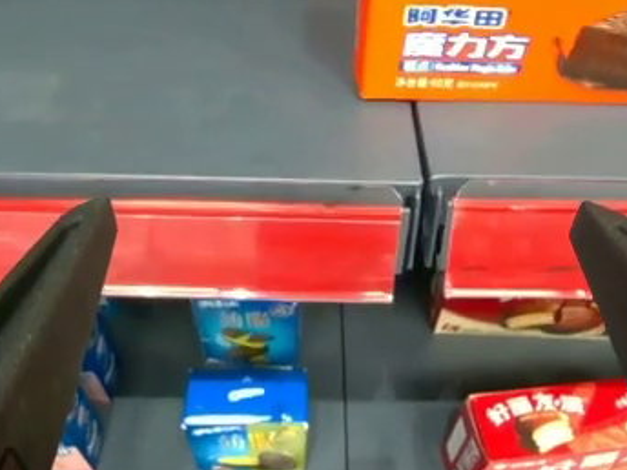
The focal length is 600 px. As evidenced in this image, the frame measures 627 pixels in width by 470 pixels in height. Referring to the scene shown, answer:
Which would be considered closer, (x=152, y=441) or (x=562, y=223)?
(x=562, y=223)

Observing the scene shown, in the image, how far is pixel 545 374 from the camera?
591 millimetres

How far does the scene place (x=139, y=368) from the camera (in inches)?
22.89

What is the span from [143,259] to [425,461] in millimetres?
409

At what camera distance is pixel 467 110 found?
23.6 cm

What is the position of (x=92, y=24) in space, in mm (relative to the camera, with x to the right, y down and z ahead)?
(-103, -98, 275)

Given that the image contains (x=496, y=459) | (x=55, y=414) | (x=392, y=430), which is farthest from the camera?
(x=392, y=430)

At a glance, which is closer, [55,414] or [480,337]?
[55,414]

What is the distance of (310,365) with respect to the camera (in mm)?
595

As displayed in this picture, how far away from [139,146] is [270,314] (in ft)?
1.034

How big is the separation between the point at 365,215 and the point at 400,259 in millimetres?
22

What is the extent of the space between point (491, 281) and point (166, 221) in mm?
120

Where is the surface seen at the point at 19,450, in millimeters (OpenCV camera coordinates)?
(-39, 29, 79)

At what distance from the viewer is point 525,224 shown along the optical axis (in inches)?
8.35

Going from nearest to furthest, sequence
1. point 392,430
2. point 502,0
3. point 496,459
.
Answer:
point 502,0, point 496,459, point 392,430

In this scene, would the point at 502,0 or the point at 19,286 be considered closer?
the point at 19,286

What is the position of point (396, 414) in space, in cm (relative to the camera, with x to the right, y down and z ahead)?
(7.8, 17.0, 56.6)

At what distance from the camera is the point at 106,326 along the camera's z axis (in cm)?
56.5

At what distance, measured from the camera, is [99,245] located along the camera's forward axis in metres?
0.111

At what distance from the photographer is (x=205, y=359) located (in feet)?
1.906

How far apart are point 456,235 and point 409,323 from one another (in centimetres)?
42.1

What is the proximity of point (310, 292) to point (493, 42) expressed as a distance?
11.3cm

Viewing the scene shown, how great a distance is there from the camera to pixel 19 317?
8.7 centimetres
